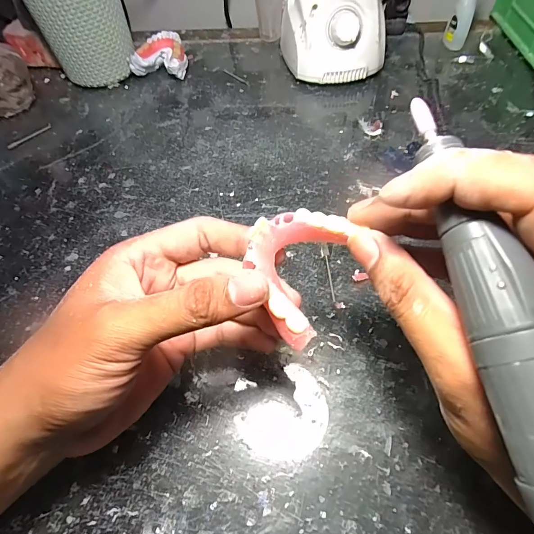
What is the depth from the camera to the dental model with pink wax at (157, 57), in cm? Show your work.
Opposite edges: (129, 59), (188, 59)
Real size parallel to the image plane ≈ 7.1 cm
Size in pixels = 188 - 129 = 59 px
Focal length ≈ 350 px
Distance = focal length * real size / size in pixels = 350 * 7.1 / 59 = 42.1 cm
